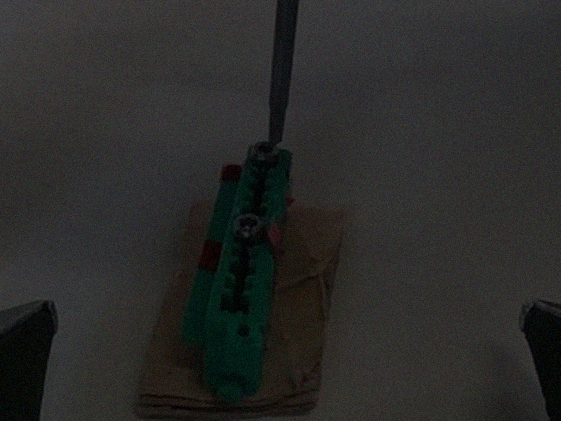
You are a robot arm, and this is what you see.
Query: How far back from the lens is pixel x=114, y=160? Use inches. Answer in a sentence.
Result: The estimated depth of pixel x=114, y=160 from the camera is 6.0 inches.
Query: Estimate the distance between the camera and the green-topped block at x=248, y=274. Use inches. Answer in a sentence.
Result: The green-topped block at x=248, y=274 appears at a camera distance of 4.2 inches.
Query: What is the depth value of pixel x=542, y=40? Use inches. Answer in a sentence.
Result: The camera sees pixel x=542, y=40 at a depth of 7.9 inches.
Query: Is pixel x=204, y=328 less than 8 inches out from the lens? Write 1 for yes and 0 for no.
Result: 1
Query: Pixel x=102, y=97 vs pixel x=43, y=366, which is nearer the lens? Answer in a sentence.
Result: Of pixel x=102, y=97 and pixel x=43, y=366, the shallower in depth is pixel x=43, y=366.
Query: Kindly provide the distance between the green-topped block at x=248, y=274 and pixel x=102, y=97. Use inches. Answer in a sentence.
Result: Measured in 3D, the distance from the green-topped block at x=248, y=274 to pixel x=102, y=97 is 3.5 inches.
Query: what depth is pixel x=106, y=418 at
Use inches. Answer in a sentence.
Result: Pixel x=106, y=418 is at a depth of 4.0 inches.
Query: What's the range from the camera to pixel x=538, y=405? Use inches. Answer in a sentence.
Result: The range from the camera to pixel x=538, y=405 is 4.1 inches.
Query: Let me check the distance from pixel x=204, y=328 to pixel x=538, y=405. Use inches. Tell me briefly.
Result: Straight-line distance, pixel x=204, y=328 to pixel x=538, y=405: 2.0 inches.
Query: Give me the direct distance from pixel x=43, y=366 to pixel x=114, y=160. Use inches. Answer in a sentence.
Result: The straight-line distance between pixel x=43, y=366 and pixel x=114, y=160 is 2.8 inches.
